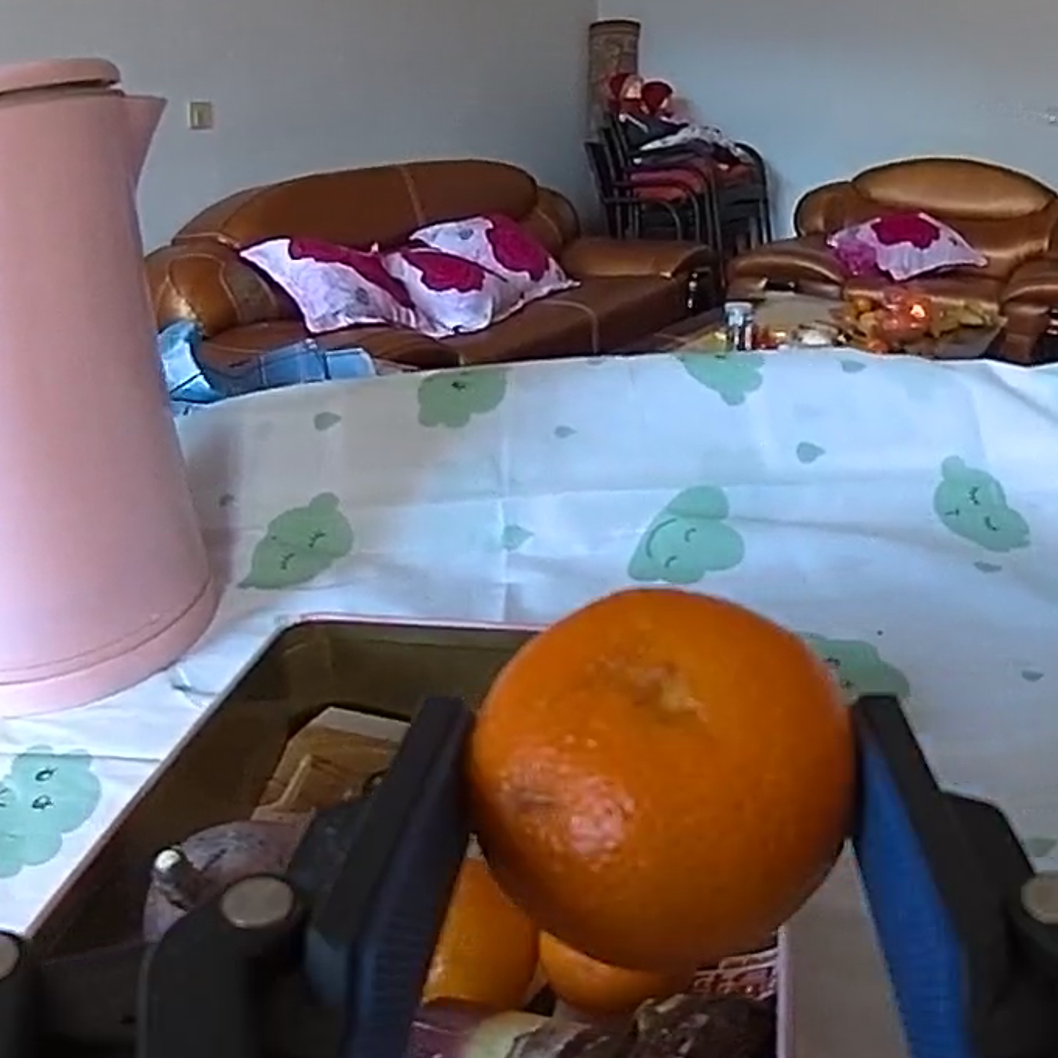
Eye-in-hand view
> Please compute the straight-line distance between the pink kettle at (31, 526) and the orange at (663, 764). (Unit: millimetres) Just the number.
288
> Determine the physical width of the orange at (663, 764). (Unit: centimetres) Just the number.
4
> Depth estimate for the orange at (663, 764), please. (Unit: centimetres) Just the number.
10
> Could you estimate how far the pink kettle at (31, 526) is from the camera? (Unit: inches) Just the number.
11
